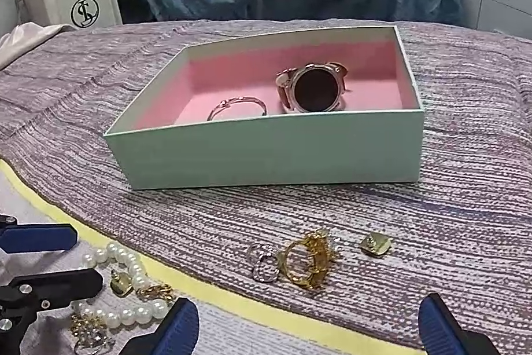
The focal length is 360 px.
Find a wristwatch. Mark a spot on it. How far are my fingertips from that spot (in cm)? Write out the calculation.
Where the fingertips would meet: at (313, 303), depth ~ 12.9 cm
Wristwatch: at (315, 88), depth ~ 25.8 cm
Forward = object depth - fingertip depth = 25.8 - 12.9 = 12.9 cm
Right of the fingertips ~ 0.3 cm
Down from the fingertips ~ -12.5 cm
Total distance = sqrt(forward**2 + right**2 + down**2) = sqrt(12.9**2 + 0.3**2 + (-12.5)**2) = 18.0 cm
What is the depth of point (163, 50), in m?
0.42
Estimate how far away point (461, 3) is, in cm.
93.0
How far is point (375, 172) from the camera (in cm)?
20.3
